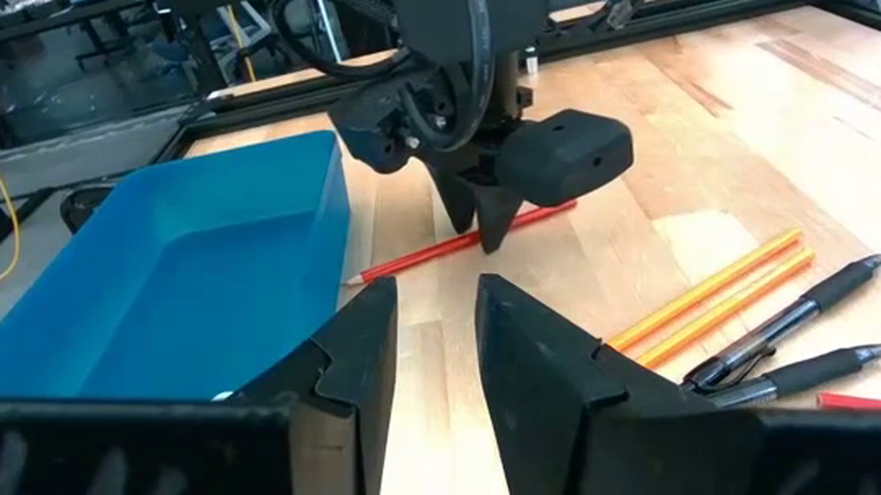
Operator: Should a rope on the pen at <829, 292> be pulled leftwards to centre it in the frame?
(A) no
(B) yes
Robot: B
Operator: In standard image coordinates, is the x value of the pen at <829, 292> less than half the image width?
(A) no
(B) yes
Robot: A
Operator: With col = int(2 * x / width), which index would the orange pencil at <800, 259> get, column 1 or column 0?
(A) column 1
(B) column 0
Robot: A
